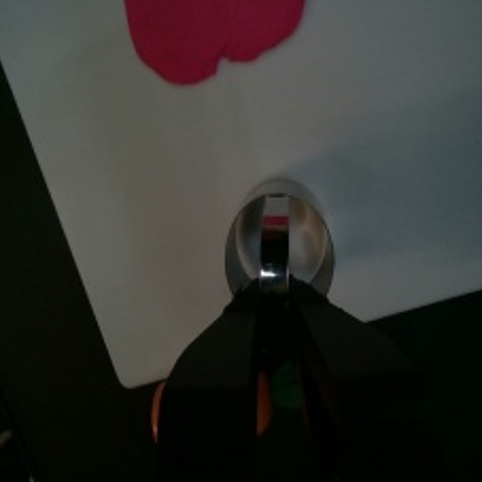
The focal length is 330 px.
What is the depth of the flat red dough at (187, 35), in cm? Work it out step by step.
Actual size ≈ 8.6 cm
Edge pixels: (130, 35), (289, 35)
Apparent size = 289 − 130 = 159 px
Distance = focal length × actual size ÷ apparent size = 330 × 8.6 ÷ 159 = 17.8 cm
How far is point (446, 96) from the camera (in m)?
0.17
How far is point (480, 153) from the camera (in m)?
0.18
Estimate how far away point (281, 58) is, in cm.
17.6
